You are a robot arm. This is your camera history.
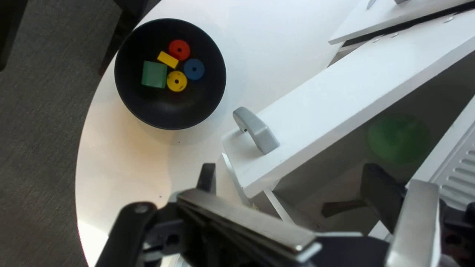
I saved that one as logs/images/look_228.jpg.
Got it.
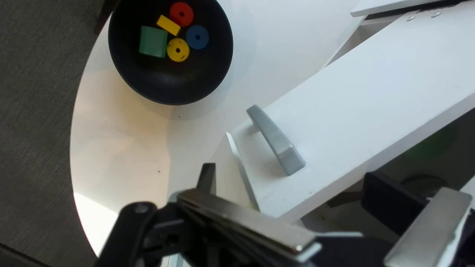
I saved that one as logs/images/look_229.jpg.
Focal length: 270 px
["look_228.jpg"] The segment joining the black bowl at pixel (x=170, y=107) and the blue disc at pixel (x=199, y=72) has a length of 8cm.
